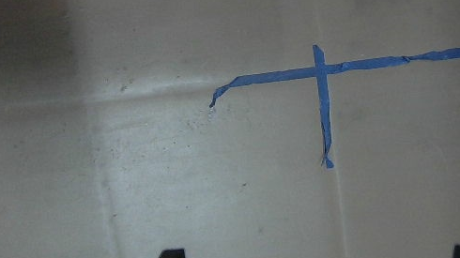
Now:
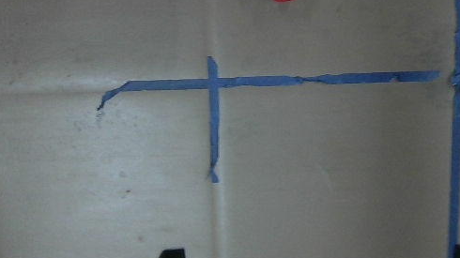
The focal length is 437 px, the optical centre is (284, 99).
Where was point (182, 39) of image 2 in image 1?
[287, 31]
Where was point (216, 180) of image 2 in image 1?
[330, 166]
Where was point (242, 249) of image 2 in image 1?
[360, 232]
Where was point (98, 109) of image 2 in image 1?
[209, 106]
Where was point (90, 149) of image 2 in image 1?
[204, 147]
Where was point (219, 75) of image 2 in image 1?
[325, 62]
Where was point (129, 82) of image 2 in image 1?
[238, 77]
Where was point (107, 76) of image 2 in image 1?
[216, 74]
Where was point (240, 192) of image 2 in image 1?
[355, 176]
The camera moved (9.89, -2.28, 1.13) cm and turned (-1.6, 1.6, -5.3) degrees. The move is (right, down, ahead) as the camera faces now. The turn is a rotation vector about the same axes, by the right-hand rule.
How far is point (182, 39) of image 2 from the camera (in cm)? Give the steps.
In image 1: (287, 31)
Lens distortion: small
Without the rotation = (287, 31) rotated by (1.6, -1.6, 5.3) degrees = (282, 18)
Disparity in x = 282 - 182 = 100 px
Pixels from centre = 282 - 284 = -2 px
Depth = (focal length × move right - pixels from centre × move ahead) / disparity = (437 × 9.89 - (-2) × 1.13) / 100 = (4321.93 - (-2.26)) / 100 = 4324.19 / 100 = 43.2 cm
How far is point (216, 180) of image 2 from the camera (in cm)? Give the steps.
In image 1: (330, 166)
Lens distortion: small
Without the rotation = (330, 166) rotated by (1.6, -1.6, 5.3) degrees = (312, 157)
Disparity in x = 312 - 216 = 96 px
Pixels from centre = 312 - 284 = 28 px
Depth = (focal length × move right - pixels from centre × move ahead) / disparity = (437 × 9.89 - 28 × 1.13) / 96 = (4321.93 - 31.64) / 96 = 4290.29 / 96 = 44.7 cm
